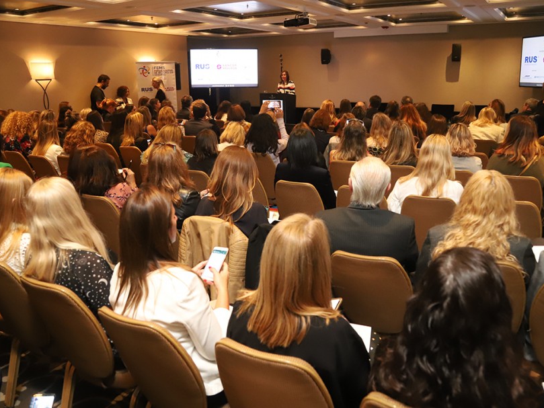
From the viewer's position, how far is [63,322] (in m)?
2.11

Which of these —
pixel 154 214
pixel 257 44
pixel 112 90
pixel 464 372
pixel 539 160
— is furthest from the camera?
pixel 257 44

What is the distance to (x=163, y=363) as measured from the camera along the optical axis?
5.75ft

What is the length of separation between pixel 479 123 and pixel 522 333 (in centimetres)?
520

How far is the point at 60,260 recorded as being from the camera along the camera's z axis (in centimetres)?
233

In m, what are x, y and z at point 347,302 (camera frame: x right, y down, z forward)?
(0.41, 0.53, 2.58)

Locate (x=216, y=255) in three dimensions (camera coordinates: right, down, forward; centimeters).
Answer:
(-27, 25, 235)

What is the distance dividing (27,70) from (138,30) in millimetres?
3318

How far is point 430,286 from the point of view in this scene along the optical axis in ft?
4.20

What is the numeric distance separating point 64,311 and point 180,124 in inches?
272

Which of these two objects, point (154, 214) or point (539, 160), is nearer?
point (154, 214)

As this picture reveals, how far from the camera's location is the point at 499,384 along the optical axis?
4.01ft

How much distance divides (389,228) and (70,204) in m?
1.68

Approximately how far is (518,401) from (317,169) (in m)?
3.17

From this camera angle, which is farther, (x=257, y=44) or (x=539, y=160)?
(x=257, y=44)

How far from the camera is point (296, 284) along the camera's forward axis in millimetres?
1633

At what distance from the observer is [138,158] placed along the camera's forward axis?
6.32m

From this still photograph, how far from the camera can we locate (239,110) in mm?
7700

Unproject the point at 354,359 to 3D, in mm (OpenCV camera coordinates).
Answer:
(279, 530, 1625)

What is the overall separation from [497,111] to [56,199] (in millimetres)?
7254

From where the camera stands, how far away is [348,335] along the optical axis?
162 centimetres

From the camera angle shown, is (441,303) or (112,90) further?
(112,90)

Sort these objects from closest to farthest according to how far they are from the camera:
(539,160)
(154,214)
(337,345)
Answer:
(337,345), (154,214), (539,160)
